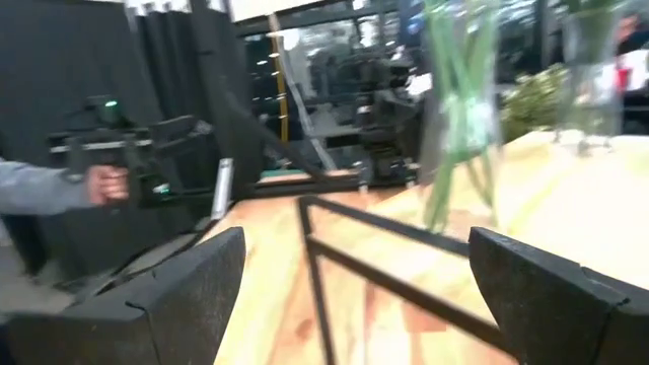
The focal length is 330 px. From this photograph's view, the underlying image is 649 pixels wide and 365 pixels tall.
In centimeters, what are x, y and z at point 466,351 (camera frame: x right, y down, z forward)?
(12.8, 15.9, 30.6)

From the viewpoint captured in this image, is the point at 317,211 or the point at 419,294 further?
the point at 317,211

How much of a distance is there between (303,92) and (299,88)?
0.203 feet

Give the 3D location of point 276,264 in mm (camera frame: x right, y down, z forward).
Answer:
(-84, 126, 504)

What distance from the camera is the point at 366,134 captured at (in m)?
0.71

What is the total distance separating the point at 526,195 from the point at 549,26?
376.1 cm

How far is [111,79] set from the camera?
2159mm

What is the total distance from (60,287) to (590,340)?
2788 millimetres

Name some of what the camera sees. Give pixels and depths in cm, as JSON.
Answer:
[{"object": "tulip vase", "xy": [461, 132], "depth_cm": 20.4}]

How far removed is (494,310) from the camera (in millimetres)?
92

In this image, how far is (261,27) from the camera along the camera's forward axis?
3349mm

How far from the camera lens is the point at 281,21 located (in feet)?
11.13

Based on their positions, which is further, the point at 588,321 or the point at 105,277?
the point at 105,277

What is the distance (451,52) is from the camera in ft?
0.63

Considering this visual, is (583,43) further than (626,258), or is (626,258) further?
(583,43)

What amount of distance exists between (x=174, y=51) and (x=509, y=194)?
2809 mm

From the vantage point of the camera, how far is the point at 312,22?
344.6 centimetres

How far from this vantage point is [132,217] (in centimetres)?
235.1
